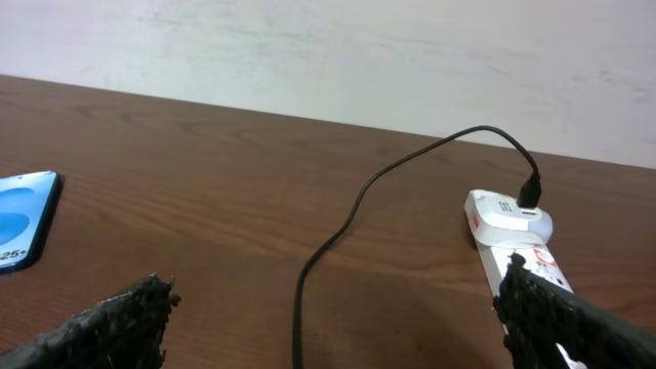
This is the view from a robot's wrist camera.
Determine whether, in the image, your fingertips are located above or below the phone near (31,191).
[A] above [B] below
B
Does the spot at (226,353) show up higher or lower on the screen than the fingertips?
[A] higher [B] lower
B
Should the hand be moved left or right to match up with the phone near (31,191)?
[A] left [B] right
A
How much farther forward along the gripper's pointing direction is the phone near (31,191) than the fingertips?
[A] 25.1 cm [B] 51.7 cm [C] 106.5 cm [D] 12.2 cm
A
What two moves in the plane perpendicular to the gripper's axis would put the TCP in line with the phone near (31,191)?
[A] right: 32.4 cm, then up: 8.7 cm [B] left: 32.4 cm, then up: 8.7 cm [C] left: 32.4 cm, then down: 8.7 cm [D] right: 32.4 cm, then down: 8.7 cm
C
